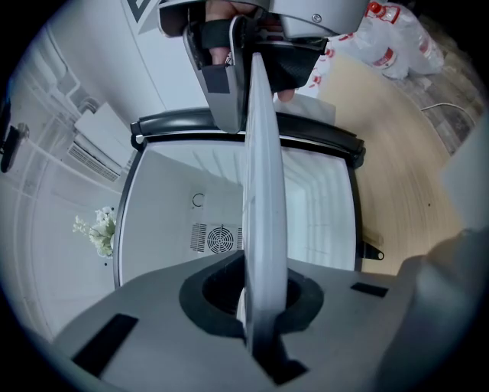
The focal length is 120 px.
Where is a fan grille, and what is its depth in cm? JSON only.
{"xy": [219, 239], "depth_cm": 33.1}
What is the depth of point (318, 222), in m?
0.240
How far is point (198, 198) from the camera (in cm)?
37.0
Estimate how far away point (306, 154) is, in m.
0.192
